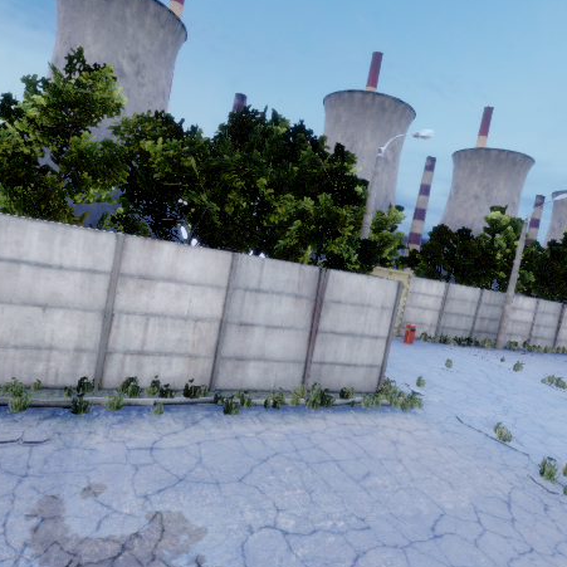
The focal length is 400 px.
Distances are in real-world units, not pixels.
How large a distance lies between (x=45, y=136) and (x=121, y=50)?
257ft

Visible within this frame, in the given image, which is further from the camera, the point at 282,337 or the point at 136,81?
the point at 136,81

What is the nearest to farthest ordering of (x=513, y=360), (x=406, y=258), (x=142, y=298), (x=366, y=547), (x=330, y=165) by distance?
1. (x=366, y=547)
2. (x=142, y=298)
3. (x=330, y=165)
4. (x=513, y=360)
5. (x=406, y=258)

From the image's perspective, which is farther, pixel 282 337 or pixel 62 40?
pixel 62 40

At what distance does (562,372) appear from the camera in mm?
22226

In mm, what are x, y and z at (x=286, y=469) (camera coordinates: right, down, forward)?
(71, 3554, 7817)

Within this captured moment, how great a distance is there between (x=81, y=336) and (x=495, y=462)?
10282 millimetres

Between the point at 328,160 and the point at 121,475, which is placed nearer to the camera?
the point at 121,475

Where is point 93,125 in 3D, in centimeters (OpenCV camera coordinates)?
(-465, -392, 1009)

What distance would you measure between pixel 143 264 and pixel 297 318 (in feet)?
14.6

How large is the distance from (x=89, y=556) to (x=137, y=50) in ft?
289

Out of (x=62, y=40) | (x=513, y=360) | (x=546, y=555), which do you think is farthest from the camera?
(x=62, y=40)

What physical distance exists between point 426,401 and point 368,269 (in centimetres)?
507

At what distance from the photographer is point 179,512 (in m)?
6.21

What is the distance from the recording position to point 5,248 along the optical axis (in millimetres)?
8685

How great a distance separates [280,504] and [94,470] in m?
3.10

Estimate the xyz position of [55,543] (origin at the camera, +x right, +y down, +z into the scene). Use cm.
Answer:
(-284, 326, 532)

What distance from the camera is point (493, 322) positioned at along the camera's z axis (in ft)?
88.0

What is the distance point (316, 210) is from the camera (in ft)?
45.5

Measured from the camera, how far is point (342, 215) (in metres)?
13.6

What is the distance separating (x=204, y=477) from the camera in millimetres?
7173

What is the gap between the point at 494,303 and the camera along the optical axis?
26.5m

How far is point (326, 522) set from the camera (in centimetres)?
650
